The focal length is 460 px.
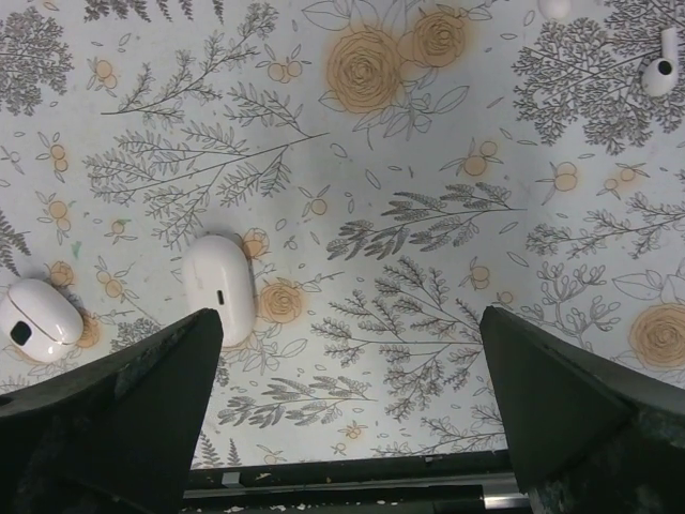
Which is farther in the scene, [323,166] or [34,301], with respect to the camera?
[34,301]

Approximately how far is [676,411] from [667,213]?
0.21m

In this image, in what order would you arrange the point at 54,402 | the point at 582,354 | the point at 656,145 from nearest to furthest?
the point at 54,402 → the point at 582,354 → the point at 656,145

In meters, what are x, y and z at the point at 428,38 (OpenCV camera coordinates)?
(0.044, -0.112, 0.237)

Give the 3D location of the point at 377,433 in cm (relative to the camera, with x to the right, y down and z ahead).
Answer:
(2.2, 11.4, 29.6)

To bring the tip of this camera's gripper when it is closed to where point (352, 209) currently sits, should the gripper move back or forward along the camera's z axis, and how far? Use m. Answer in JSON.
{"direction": "forward", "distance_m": 0.116}

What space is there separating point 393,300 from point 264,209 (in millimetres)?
93

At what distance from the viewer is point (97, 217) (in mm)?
296

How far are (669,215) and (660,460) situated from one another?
21.9 centimetres

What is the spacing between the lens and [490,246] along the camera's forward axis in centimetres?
25.5

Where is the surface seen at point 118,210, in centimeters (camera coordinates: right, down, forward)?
(-14.1, -2.9, 29.3)

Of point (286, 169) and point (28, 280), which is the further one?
point (28, 280)

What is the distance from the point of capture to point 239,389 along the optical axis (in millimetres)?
307

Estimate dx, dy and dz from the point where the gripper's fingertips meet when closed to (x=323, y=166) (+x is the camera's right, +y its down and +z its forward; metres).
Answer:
(-0.013, -0.071, 0.113)

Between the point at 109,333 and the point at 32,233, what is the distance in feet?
0.27

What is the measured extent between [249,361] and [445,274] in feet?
0.45

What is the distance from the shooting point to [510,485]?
286mm

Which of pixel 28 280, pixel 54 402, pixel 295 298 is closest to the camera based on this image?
pixel 54 402

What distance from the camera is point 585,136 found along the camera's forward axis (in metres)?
0.23

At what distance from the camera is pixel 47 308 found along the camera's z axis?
0.980 ft

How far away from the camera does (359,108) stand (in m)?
0.25

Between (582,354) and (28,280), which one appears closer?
(582,354)

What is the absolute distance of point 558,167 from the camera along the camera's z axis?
0.24 m

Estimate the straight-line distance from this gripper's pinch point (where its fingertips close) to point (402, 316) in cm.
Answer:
13.1

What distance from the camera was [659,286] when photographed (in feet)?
0.80

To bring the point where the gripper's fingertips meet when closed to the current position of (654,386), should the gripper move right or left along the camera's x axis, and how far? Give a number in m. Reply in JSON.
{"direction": "right", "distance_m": 0.055}

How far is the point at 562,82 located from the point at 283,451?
10.98 inches
